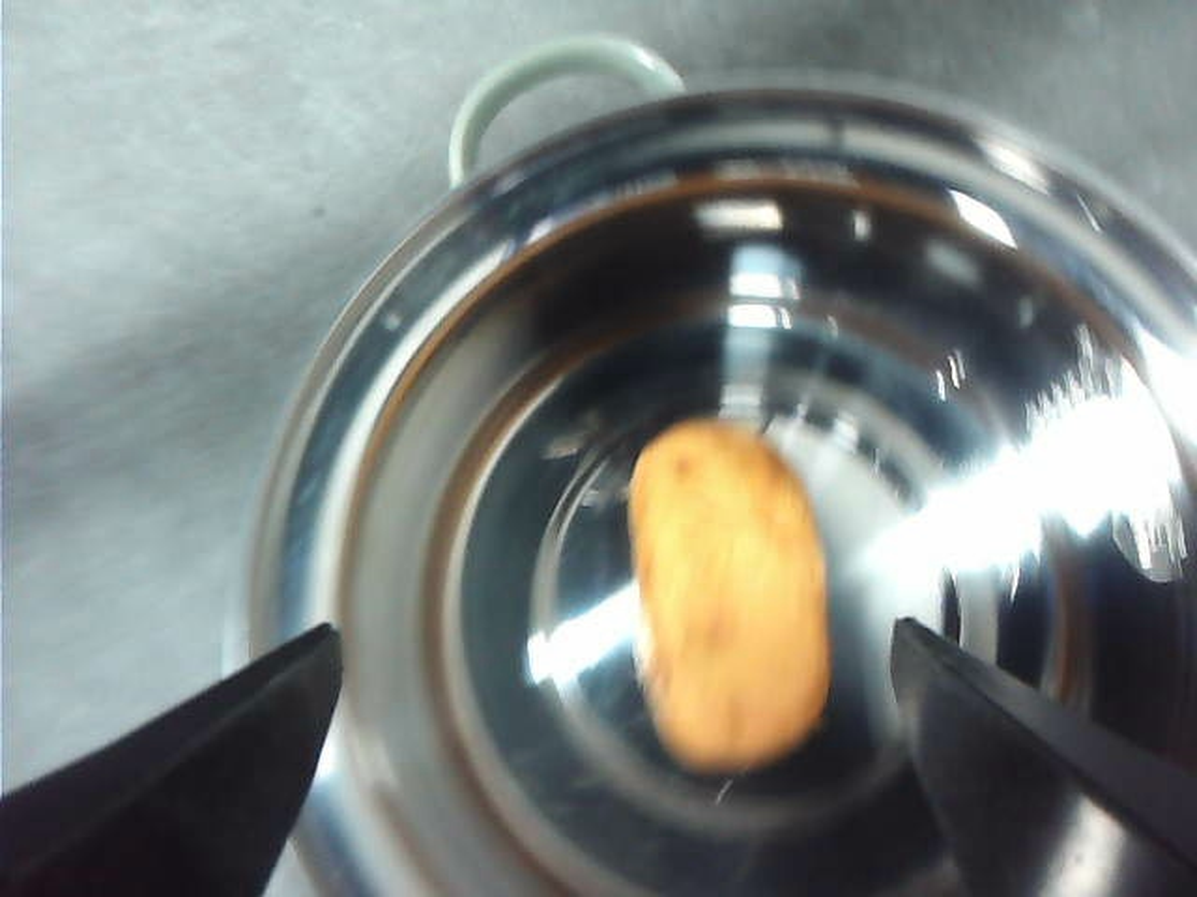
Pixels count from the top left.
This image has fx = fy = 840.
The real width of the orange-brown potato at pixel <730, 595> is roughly 51 millimetres.
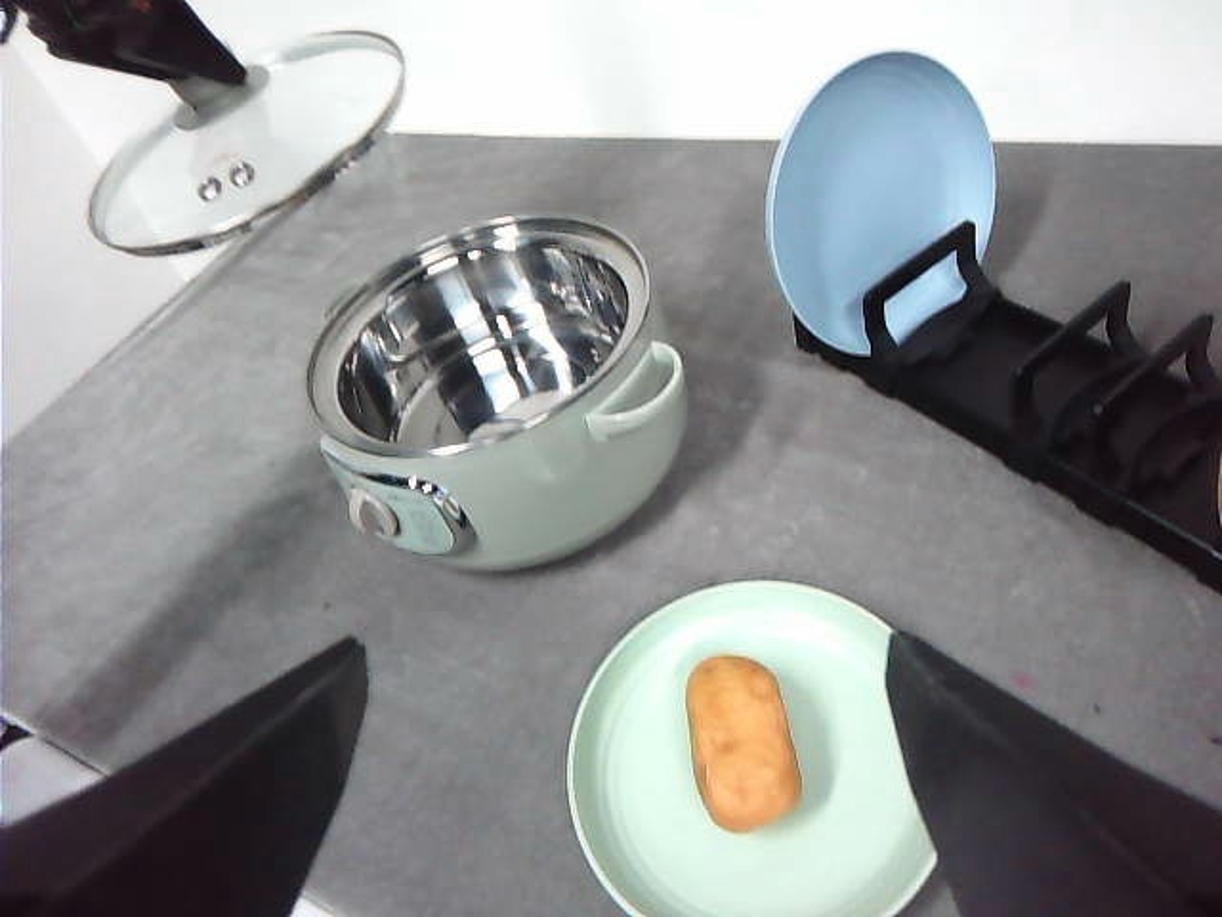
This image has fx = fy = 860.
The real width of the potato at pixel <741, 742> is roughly 49 millimetres.
